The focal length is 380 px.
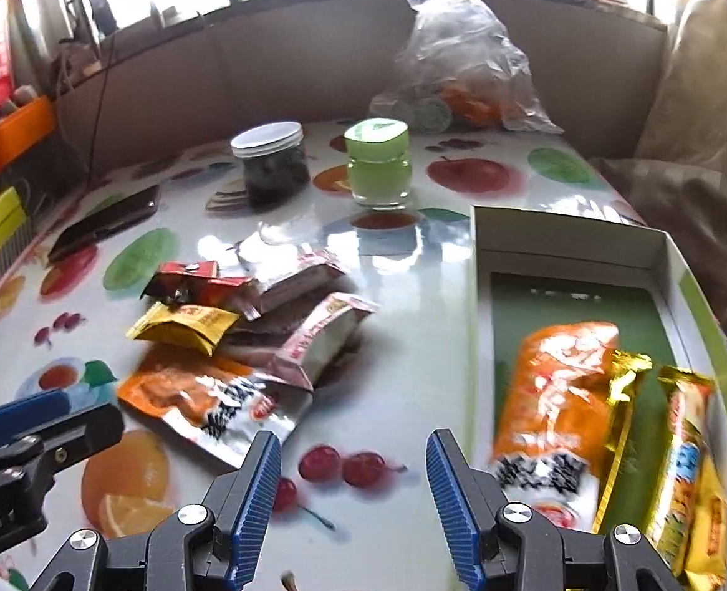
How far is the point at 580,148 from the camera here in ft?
1.82

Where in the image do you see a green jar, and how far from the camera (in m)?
(377, 166), 0.297 m

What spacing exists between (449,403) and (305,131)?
0.45 meters

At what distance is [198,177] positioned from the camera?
1.439 feet

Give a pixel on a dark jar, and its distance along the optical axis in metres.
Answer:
(274,166), 0.340 metres

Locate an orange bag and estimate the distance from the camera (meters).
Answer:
(557, 378), 0.155 meters

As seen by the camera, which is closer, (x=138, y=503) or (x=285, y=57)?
(x=138, y=503)

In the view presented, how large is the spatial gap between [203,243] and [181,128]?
376 millimetres

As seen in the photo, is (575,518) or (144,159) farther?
(144,159)

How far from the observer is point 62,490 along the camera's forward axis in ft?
0.50

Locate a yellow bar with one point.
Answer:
(688, 464)

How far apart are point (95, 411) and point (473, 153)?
0.41m

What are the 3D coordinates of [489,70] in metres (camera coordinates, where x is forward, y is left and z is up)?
(0.363, -0.142, 0.258)

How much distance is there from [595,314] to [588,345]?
58 millimetres

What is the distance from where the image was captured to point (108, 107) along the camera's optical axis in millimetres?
508

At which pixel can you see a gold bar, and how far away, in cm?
(621,426), 13.0 cm

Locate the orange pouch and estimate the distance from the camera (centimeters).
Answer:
(201, 403), 18.3 centimeters

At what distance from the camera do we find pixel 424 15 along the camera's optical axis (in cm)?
35.8

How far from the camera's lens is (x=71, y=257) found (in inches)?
13.91

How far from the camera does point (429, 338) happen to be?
0.686 feet

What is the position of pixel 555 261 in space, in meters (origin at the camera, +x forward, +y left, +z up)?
(0.238, -0.131, 0.026)

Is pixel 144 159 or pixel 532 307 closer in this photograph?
pixel 532 307

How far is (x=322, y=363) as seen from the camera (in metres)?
0.19
